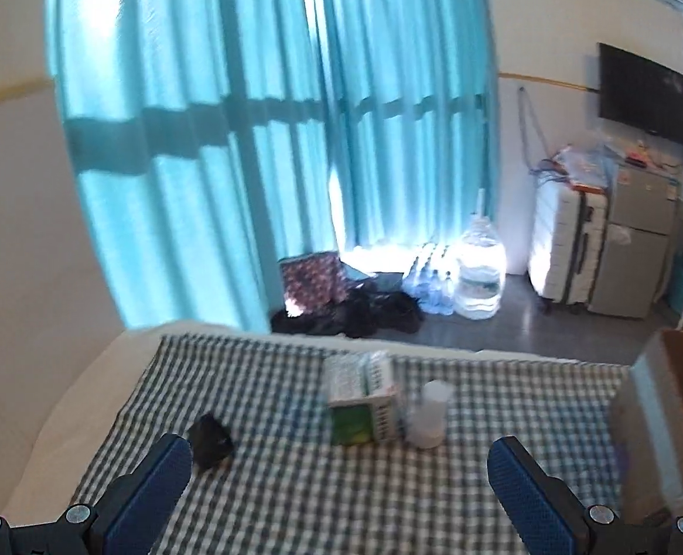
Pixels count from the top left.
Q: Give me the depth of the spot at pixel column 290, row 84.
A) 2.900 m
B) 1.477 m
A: B
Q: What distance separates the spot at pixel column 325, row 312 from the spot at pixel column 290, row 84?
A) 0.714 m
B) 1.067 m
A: B
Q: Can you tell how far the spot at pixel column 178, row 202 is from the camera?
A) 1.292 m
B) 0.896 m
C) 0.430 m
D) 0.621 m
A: B
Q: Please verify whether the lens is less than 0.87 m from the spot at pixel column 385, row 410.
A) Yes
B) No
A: A
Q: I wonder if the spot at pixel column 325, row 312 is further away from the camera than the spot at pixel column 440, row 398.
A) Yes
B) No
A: A
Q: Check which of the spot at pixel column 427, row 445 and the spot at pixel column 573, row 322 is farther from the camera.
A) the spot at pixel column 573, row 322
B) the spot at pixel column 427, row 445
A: A
